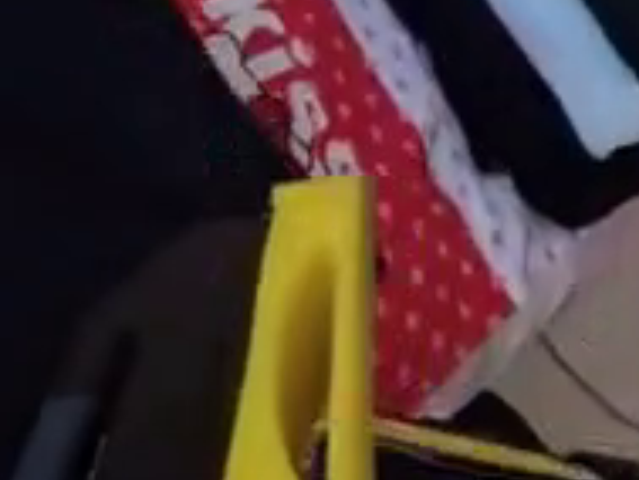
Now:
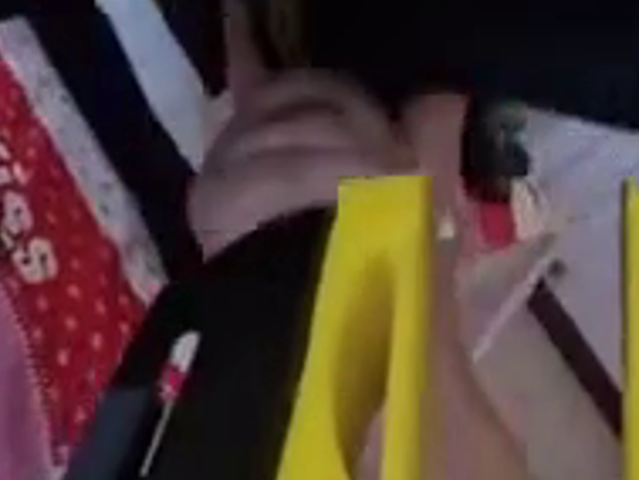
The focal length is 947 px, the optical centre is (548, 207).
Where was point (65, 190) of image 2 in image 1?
[350, 70]
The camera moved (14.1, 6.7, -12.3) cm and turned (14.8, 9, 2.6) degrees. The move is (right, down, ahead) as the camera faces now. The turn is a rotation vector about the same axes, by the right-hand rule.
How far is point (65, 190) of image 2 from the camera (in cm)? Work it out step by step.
Same point in image 1: (350, 70)
Lens distortion: too large to triangulate
Depth ≈ 56.8 cm
